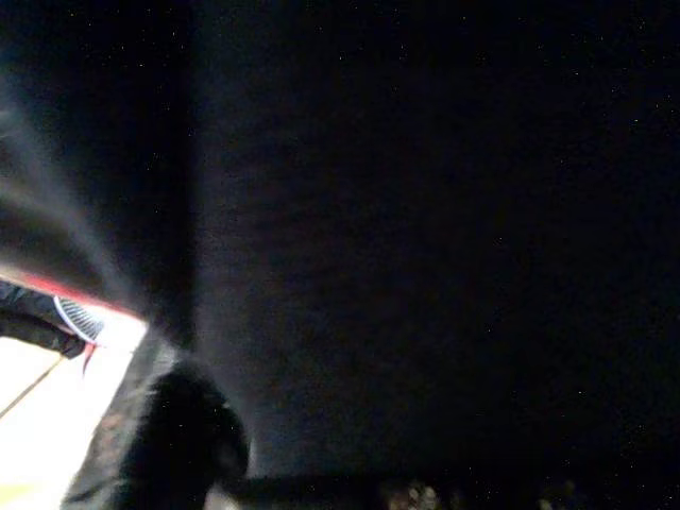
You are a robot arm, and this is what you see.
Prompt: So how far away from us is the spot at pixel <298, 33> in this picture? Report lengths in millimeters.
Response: 60 millimeters.

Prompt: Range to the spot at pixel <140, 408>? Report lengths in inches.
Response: 2.3 inches.

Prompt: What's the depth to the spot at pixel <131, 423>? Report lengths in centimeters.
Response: 5.7 centimeters.

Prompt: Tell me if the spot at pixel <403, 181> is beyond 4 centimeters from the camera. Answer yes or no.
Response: Yes.

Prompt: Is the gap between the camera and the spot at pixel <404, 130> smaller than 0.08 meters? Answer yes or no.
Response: Yes.

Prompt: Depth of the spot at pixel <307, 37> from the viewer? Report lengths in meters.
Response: 0.060 meters.

